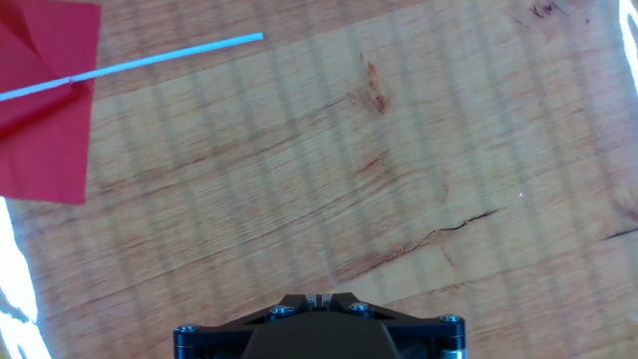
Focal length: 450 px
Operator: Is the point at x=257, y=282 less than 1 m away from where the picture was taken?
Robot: yes
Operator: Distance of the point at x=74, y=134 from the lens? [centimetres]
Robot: 45.0 cm
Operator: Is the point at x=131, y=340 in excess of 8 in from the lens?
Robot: yes
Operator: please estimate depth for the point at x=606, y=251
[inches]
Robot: 17.2 in
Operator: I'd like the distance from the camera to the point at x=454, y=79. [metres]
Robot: 0.437 m
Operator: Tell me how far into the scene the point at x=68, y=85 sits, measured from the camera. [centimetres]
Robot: 44.7 cm
